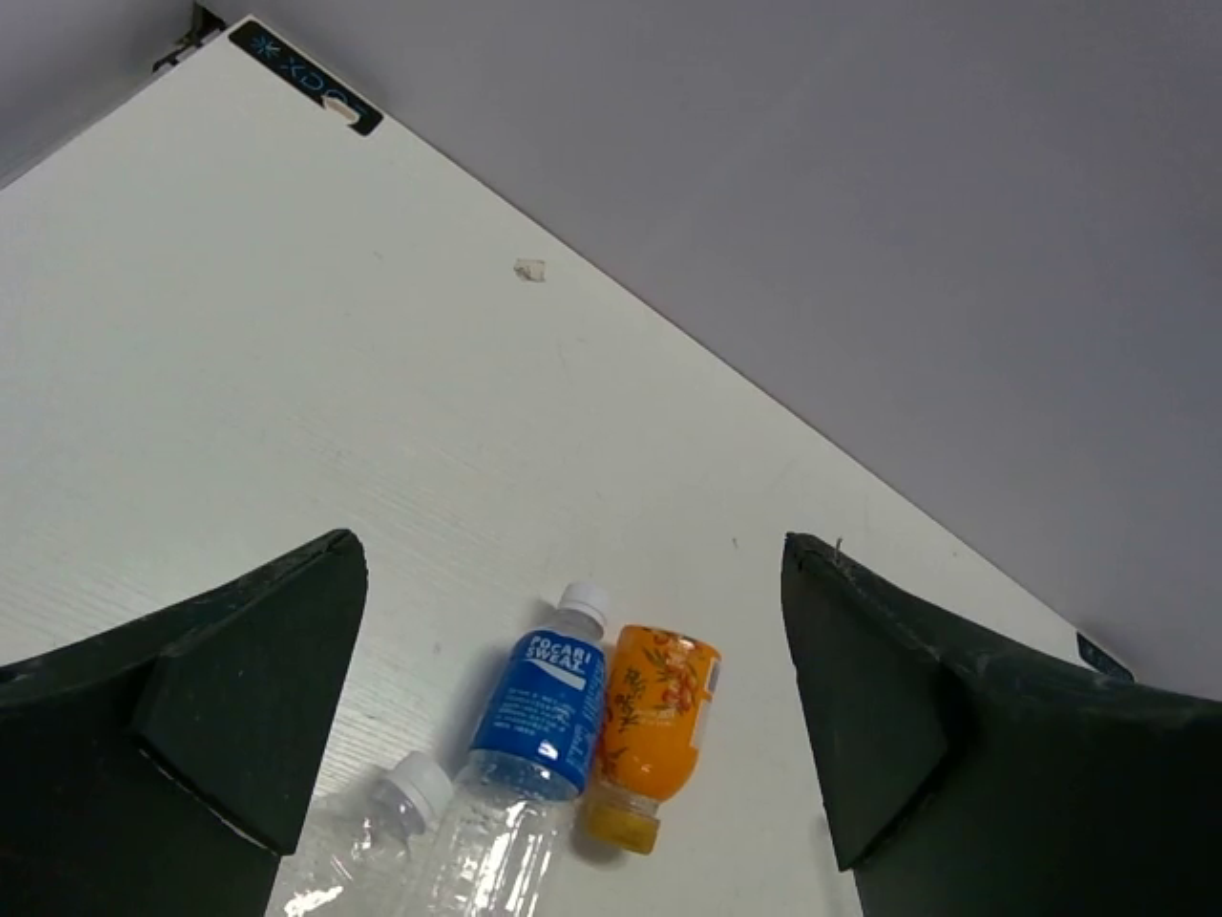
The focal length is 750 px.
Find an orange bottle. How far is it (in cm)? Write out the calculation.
Pixel: (663, 673)
Edge pixels: (619, 846), (674, 633)
Span in the image = √((674 - 619)² + (846 - 633)²) = 220 px
Actual span ≈ 11.6 cm
Depth = focal length · actual span / span in the image = 750 · 11.6 / 220 = 39.5 cm
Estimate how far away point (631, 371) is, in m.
0.606
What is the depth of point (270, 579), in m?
0.113
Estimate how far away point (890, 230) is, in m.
0.544
